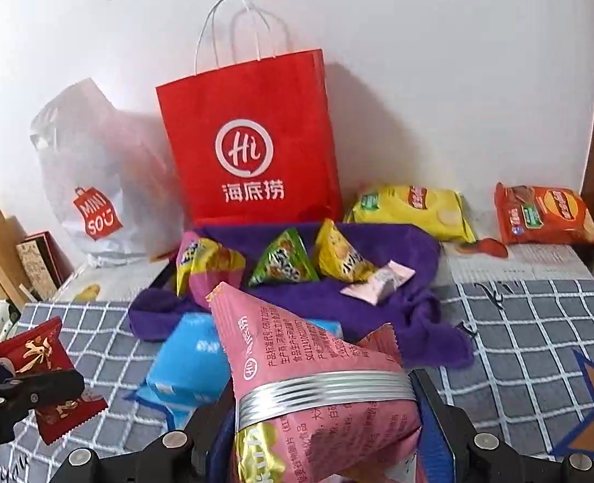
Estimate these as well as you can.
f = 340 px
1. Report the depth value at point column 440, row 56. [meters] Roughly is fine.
0.41 m.
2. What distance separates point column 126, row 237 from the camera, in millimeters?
504 mm.
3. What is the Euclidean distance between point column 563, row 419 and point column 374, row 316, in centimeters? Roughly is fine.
22 cm.
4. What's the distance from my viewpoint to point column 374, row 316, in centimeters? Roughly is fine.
33 cm.
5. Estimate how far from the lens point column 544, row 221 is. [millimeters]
408 mm.
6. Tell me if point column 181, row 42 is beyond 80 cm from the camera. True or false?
False.
